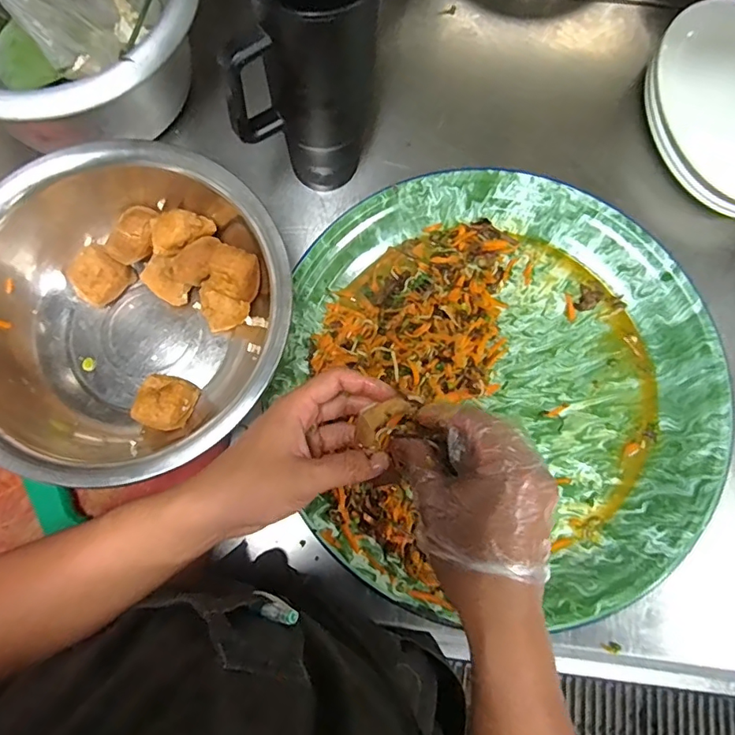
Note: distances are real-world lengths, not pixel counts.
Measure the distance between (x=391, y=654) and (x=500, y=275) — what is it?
0.383 meters

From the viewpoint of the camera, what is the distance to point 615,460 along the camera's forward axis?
521 mm

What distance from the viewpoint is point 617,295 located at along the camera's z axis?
0.561 metres

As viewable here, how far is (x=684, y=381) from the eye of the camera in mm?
528

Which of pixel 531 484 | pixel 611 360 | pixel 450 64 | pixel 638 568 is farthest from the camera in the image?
pixel 450 64

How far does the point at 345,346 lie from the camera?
512mm

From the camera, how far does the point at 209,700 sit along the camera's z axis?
21.6 cm

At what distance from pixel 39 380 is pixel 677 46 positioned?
0.777 metres

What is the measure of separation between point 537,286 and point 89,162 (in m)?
0.460

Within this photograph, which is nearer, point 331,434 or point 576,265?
point 331,434

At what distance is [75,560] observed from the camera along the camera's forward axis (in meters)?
0.309

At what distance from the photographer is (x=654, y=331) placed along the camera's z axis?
548 millimetres

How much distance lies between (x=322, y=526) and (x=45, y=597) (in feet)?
0.714

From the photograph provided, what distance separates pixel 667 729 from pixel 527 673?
1410 mm

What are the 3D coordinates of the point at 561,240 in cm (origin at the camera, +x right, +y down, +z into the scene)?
(21.4, -14.2, 56.7)

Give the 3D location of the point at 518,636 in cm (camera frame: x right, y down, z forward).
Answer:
(8.3, 14.8, 29.0)

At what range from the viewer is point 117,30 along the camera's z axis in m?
0.563

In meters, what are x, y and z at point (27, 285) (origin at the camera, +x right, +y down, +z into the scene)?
(-0.324, -0.078, 0.460)

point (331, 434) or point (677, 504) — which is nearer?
point (331, 434)

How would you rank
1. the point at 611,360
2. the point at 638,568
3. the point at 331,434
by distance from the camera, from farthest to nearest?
the point at 611,360 → the point at 638,568 → the point at 331,434

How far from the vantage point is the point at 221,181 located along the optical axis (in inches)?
17.12

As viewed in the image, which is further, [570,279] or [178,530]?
[570,279]

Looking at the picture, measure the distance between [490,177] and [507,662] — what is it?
0.448 m
